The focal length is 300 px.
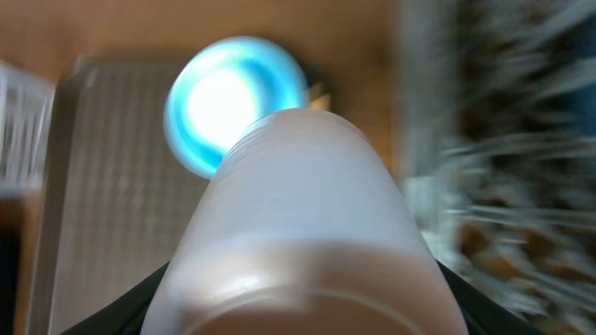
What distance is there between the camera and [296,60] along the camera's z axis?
30.9 cm

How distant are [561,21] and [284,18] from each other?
252mm

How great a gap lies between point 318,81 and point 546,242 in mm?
253

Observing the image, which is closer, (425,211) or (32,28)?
(425,211)

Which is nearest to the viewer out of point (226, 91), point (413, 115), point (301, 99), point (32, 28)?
point (226, 91)

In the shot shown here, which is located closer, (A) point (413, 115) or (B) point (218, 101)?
(B) point (218, 101)

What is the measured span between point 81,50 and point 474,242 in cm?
45.1

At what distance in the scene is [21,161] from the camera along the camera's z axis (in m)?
0.287

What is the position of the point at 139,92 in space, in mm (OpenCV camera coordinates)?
(-167, -79, 321)

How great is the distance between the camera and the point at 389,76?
0.978 ft

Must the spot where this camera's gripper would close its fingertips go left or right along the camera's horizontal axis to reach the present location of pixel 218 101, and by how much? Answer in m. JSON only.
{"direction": "left", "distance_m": 0.062}

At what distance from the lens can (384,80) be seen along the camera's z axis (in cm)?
29.8

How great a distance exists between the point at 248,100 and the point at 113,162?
0.180 metres

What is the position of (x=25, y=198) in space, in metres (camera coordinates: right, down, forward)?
(-0.293, 0.035, 0.325)

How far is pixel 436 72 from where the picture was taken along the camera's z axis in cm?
28.4

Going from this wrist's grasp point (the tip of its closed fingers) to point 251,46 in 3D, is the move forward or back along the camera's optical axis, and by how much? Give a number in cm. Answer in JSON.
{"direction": "forward", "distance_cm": 16.9}

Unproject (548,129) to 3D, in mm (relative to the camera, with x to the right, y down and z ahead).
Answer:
(225, -32, 266)

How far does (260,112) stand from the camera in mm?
244

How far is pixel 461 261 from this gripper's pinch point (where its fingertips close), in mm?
236

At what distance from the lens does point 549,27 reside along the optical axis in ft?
0.876

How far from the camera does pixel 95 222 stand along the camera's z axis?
31.7 centimetres

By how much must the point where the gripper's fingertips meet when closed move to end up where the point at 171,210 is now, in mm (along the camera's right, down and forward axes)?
(-127, 11, 215)

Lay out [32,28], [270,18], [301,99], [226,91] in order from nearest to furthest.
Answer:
[226,91] → [301,99] → [270,18] → [32,28]

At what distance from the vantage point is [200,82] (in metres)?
0.250

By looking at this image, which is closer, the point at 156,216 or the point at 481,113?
the point at 481,113

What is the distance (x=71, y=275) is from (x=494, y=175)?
17.05 inches

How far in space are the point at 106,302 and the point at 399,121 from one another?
0.352 m
